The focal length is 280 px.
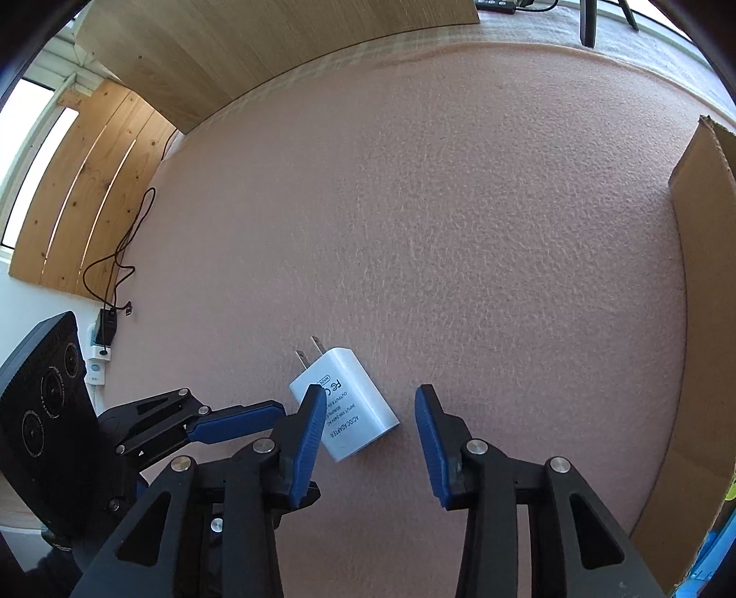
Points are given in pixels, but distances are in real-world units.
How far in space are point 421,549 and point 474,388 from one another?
9.6cm

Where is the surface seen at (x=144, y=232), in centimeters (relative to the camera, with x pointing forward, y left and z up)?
(36.1, 39.1, 15.1)

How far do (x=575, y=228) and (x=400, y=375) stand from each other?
0.393ft

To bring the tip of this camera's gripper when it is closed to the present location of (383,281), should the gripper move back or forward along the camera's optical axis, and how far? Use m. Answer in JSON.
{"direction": "forward", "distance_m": 0.023}

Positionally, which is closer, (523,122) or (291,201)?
(523,122)

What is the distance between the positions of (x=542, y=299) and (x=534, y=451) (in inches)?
2.83

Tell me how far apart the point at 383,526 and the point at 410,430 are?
0.061 meters

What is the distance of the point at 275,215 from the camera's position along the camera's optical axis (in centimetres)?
20.1

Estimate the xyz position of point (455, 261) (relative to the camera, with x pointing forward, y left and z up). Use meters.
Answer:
(0.137, -0.043, 0.030)

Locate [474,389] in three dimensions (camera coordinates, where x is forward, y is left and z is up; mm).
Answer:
(123, -49, -33)

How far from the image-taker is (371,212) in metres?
0.163

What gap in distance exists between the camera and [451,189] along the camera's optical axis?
0.144 metres

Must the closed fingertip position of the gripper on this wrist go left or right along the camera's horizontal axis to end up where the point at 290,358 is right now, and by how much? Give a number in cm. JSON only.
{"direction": "left", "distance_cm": 5.0}

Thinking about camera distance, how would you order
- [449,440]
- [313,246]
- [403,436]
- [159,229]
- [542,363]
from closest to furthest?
[449,440], [542,363], [403,436], [313,246], [159,229]

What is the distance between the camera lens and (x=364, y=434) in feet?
0.392

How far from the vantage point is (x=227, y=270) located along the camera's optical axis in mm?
215

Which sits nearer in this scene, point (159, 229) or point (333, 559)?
point (333, 559)

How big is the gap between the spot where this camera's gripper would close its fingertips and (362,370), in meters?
0.017

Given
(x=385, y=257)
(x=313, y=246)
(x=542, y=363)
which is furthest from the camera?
(x=313, y=246)

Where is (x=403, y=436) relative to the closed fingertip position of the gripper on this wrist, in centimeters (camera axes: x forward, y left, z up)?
(0.4, -1.6, -2.2)

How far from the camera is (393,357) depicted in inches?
5.62

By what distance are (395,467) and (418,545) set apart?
51 mm

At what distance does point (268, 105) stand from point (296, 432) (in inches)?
14.15

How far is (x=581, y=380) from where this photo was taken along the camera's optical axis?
10.2cm

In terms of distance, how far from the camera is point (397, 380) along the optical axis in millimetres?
140

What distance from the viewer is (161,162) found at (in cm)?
42.5

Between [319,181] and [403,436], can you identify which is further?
[319,181]
